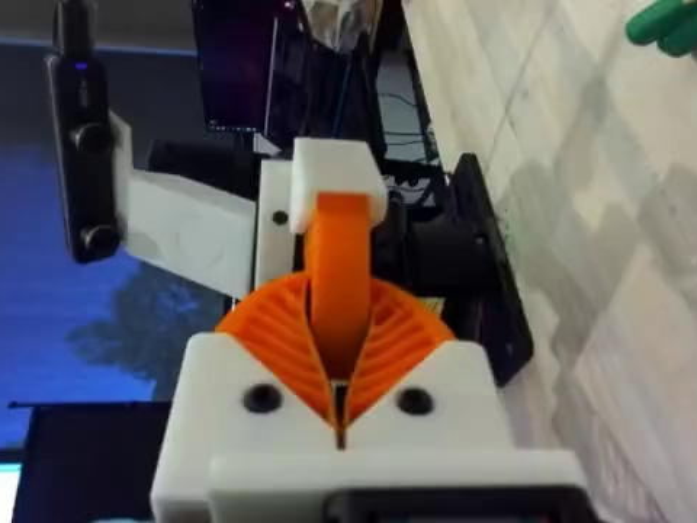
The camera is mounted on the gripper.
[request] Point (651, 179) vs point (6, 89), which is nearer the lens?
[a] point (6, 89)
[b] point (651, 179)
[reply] [b]
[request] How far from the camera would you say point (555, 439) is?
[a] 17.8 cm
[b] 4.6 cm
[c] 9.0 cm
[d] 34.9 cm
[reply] [d]
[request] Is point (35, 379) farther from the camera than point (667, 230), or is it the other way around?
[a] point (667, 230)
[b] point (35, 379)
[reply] [b]
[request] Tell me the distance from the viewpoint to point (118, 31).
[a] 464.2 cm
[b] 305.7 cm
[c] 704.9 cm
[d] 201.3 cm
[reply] [b]
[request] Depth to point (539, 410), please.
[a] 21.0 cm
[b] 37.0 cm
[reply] [b]
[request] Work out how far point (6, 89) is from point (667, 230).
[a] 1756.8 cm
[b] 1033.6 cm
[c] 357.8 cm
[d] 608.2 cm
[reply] [c]
